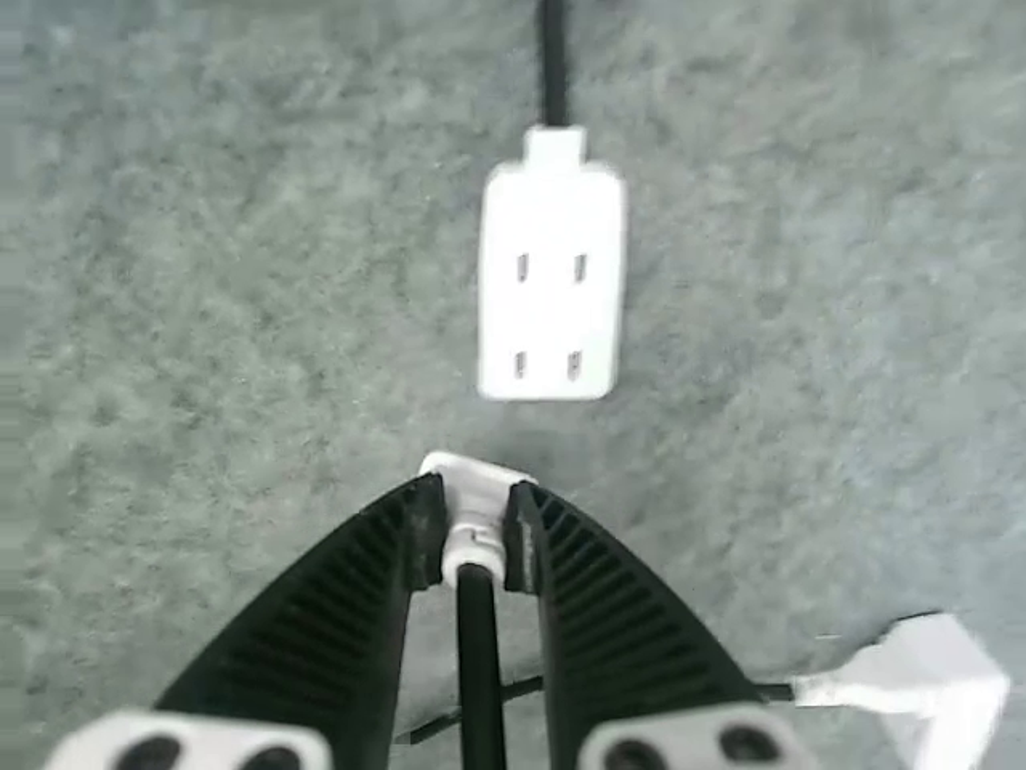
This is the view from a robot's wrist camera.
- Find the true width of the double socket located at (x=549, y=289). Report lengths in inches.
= 1.2
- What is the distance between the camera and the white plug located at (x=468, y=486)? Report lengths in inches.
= 5.6
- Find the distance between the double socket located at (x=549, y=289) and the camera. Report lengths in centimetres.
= 15.1
